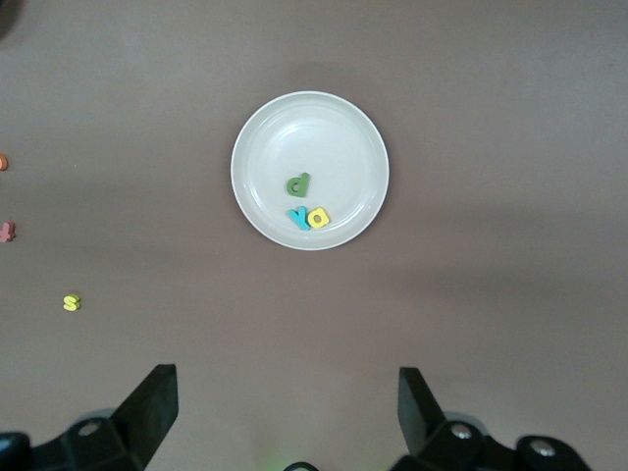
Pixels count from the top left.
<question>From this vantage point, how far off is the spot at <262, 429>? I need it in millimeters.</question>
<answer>~626 millimeters</answer>
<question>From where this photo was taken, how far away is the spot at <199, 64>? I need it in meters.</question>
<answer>~0.469 meters</answer>
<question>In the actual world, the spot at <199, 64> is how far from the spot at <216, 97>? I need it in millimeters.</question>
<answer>~44 millimeters</answer>
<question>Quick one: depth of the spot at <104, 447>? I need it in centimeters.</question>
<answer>~9.8 centimeters</answer>
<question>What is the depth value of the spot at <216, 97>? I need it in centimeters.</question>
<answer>~47.9 centimeters</answer>
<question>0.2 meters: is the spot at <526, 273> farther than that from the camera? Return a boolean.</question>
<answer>true</answer>
